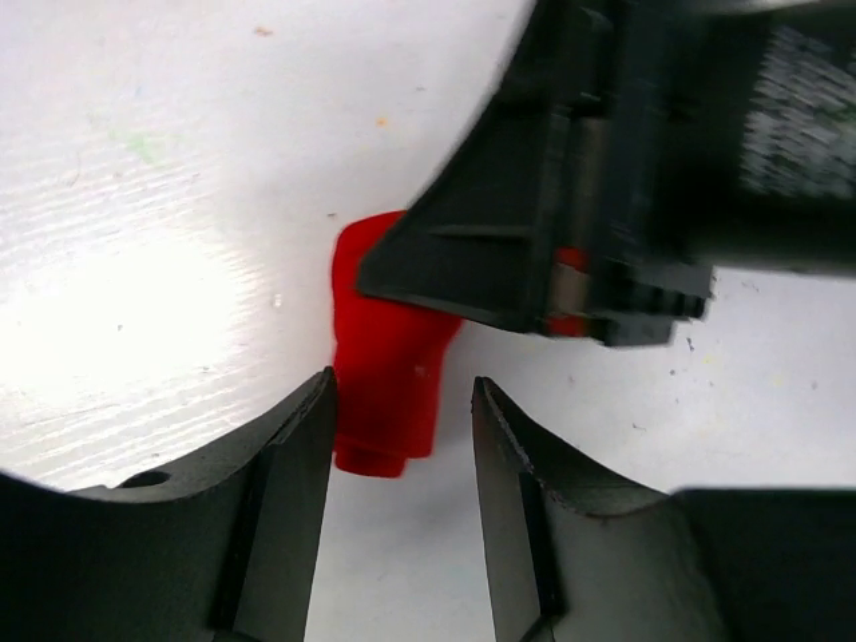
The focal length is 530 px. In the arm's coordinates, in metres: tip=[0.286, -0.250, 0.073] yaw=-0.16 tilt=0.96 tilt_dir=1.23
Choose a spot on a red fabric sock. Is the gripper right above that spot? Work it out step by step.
Red fabric sock: at (391, 344)
Going straight down, the gripper lands at: (392, 382)
Error right in the image: about 0.000 m
Error up in the image: about 0.012 m
Image right, in the arm's axes = (cos(yaw), sin(yaw)) = (cos(-0.16), sin(-0.16)) = (0.987, -0.159)
Image up, in the arm's axes = (-sin(yaw), cos(yaw)) = (0.159, 0.987)
Move = error right * image right + error up * image up = 0.000 * (0.987, -0.159) + 0.012 * (0.159, 0.987) = (0.002, 0.012) m
Goal = tip + move = (0.286, -0.250) + (0.002, 0.012) = (0.288, -0.238) m
Distance to move = sqrt(0.002^2 + 0.012^2) = 0.012 m
Lined up (within 0.02 m)? 0.012 < 0.02, so yes
